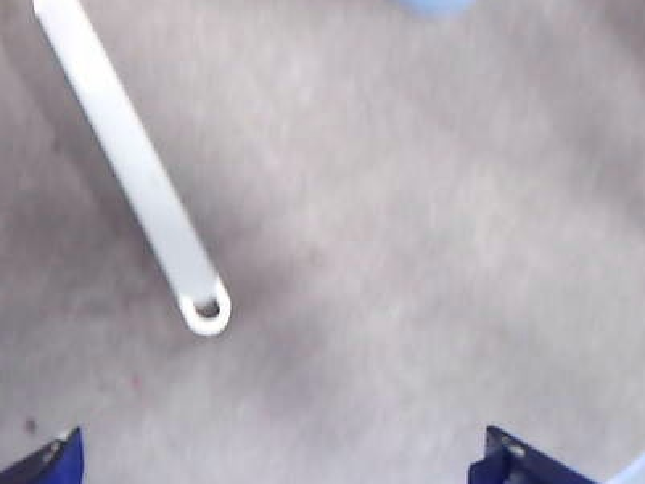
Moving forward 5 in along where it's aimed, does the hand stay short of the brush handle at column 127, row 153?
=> Yep
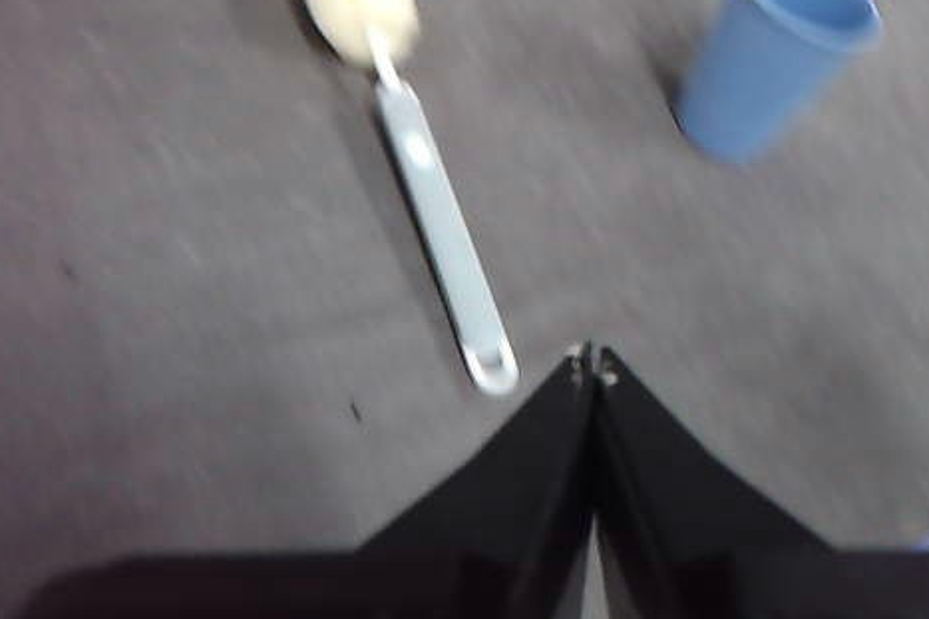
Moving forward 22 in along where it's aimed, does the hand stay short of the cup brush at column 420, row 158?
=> Nope
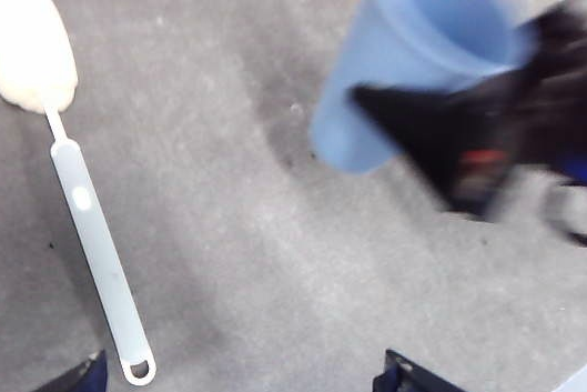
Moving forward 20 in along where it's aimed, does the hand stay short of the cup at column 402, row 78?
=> Nope
